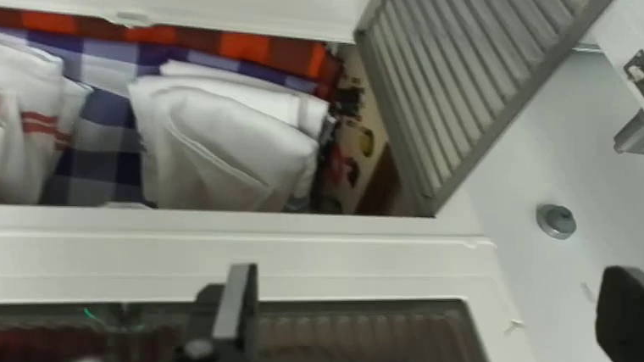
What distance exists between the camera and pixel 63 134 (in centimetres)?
55.5

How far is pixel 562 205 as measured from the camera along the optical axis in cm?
96.2

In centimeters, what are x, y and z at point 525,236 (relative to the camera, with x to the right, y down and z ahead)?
(29.4, 8.2, 90.4)

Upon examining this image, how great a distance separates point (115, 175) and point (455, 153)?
1.147 ft

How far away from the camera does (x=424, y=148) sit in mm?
449

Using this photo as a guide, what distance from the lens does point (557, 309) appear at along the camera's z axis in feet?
2.702

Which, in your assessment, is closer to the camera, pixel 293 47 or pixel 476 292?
pixel 476 292

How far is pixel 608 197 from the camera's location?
0.995 m

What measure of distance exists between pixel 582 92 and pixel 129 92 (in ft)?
3.025

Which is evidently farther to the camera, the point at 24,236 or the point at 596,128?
the point at 596,128

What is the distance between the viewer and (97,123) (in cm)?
56.1

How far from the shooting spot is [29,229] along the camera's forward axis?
1.108 feet

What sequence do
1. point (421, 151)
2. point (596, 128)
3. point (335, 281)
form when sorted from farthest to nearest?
1. point (596, 128)
2. point (421, 151)
3. point (335, 281)

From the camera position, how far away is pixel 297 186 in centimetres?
55.2

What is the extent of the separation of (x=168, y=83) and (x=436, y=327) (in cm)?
29.8

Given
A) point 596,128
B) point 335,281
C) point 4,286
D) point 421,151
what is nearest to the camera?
point 4,286

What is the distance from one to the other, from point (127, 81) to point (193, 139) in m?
0.078

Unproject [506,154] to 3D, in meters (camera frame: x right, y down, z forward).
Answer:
(0.299, -0.042, 1.021)

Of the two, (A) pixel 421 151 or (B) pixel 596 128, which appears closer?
(A) pixel 421 151

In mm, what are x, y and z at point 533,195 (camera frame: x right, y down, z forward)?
(325, 23, 966)

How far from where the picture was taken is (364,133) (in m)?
0.520

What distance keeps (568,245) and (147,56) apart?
0.664m

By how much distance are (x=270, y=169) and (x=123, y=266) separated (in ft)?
0.692
